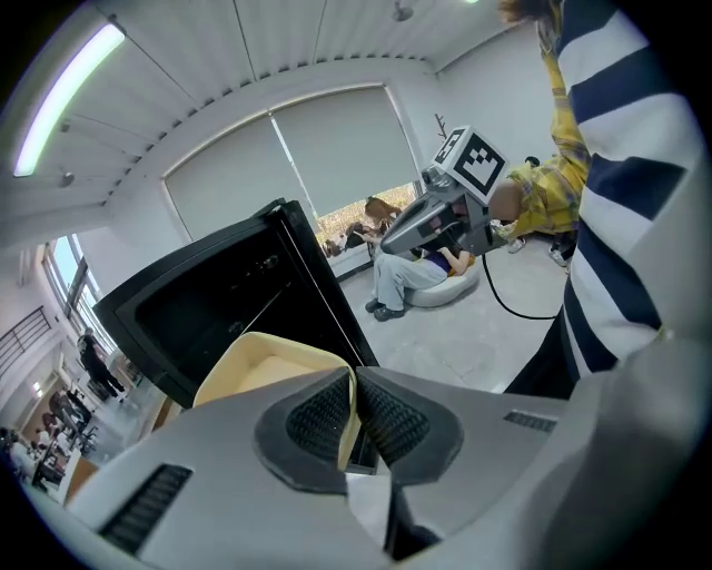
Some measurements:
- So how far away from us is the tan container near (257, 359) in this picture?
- 15.4 cm
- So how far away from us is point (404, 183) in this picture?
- 234.6 cm
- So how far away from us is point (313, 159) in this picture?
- 186.4 cm
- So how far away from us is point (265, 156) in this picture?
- 166.5 cm
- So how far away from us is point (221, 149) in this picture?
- 143.2 cm
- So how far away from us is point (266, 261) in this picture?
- 37.3 cm
